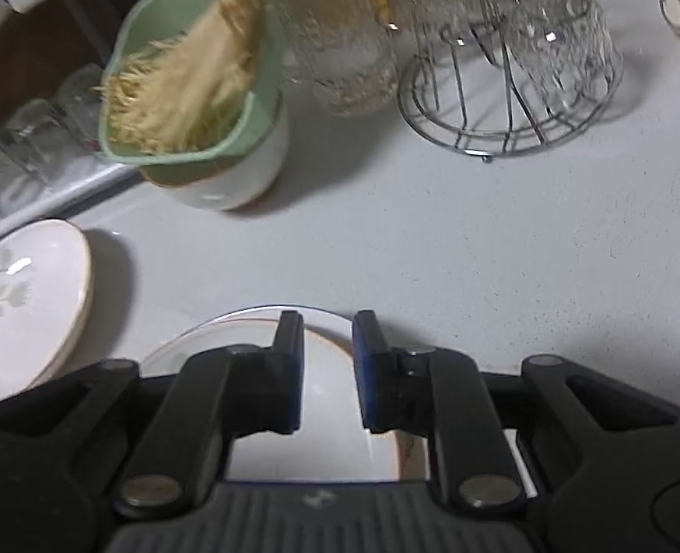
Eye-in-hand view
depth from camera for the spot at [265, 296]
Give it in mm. Its depth is about 379 mm.
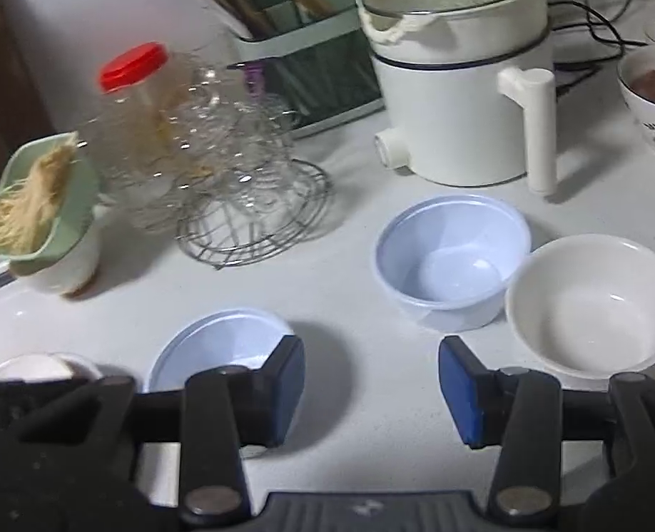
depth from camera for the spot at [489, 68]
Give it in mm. Its depth is about 382 mm.
